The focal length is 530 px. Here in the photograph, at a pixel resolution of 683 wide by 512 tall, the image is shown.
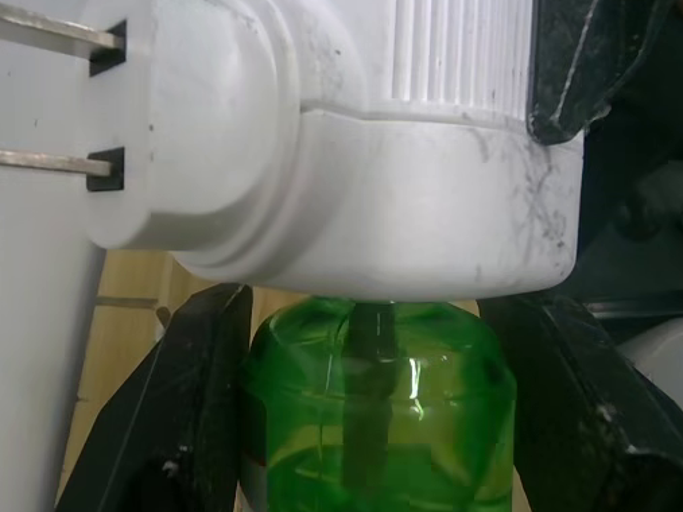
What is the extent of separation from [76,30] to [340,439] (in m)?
0.05

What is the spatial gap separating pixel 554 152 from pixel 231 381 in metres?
0.05

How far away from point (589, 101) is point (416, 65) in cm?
2.2

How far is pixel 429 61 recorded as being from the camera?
0.06m

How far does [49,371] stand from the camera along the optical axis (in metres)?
0.32

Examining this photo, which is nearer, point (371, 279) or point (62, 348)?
point (371, 279)

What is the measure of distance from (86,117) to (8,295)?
10.92 inches

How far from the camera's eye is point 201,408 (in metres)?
0.06

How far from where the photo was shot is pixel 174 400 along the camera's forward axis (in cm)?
6.3

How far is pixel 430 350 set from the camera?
6.8cm

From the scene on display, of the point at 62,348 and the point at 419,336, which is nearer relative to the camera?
the point at 419,336

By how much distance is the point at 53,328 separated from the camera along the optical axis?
0.33m

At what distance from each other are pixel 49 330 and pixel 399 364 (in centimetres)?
32.0

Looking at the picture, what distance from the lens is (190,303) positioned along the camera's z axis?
84mm

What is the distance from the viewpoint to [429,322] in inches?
2.84

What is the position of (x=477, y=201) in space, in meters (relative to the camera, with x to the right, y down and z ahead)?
(0.016, -0.006, 0.062)

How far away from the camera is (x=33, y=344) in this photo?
12.01 inches

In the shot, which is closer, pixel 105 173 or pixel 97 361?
pixel 105 173

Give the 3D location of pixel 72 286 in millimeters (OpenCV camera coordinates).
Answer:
(-184, 20, 357)

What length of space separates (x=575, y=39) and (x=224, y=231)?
0.152 ft

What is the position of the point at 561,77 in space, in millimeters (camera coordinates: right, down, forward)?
(25, -21, 63)
